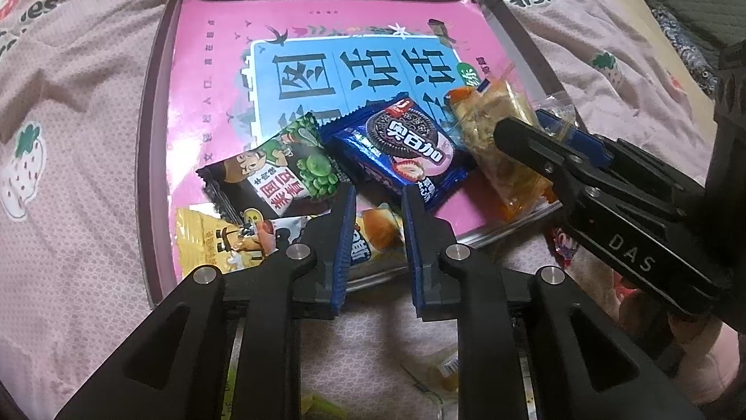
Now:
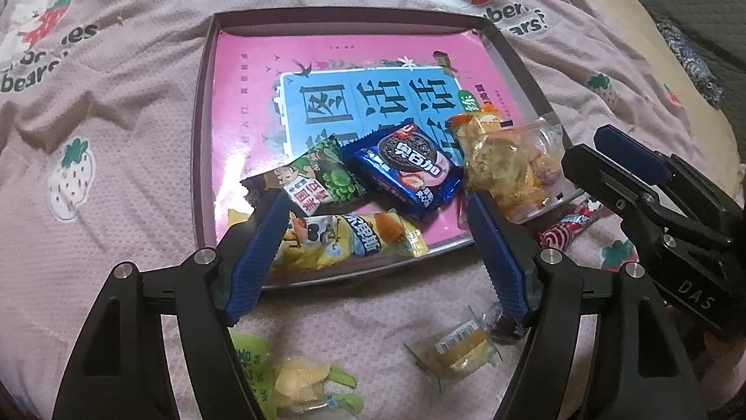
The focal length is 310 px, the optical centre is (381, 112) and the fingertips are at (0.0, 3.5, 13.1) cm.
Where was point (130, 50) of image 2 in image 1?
[88, 21]
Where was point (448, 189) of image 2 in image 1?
[452, 179]
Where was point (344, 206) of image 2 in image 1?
[324, 202]
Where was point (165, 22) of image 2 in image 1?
out of view
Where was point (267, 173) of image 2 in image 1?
[228, 161]
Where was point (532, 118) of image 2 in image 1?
[540, 96]
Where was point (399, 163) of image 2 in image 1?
[392, 147]
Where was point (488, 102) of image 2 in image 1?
[490, 77]
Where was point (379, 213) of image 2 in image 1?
[367, 210]
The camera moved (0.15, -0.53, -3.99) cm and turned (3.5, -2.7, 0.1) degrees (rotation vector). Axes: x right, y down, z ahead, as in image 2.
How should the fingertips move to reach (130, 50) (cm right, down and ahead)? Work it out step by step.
In image 1: (88, 21)
Lens distortion: too large to triangulate
Depth ~ 20.9 cm
Right of the camera ~ -22.9 cm
Down from the camera ~ -5.7 cm
Offset = (right, down, depth) - fingertips = (-22.9, -5.7, 20.9) - (0.0, 3.5, 13.1) = (-22.9, -9.2, 7.8) cm
Between the fingers? no
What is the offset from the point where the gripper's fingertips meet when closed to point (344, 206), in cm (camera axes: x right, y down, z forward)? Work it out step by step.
In image 1: (324, 202)
Lens distortion: small
Corrected for the turn = (324, 202) rotated by (-3.5, 2.7, -0.1) degrees = (338, 222)
Disparity in y = 222 - 206 = 16 px
Pixels from centre = 222 - 112 = 110 px
Depth = (focal length * move down - pixels from centre * move ahead) / disparity = (310 * (-0.53) - 110 * (-3.99)) / 16 = (-164.3 - (-438.9)) / 16 = 274.6 / 16 = 17.2 cm
Right of the camera ~ -2.1 cm
Down from the camera ~ 5.4 cm
Offset = (right, down, depth) - fingertips = (-2.1, 5.4, 17.2) - (0.0, 3.5, 13.1) = (-2.1, 1.9, 4.1) cm
Between the fingers? no
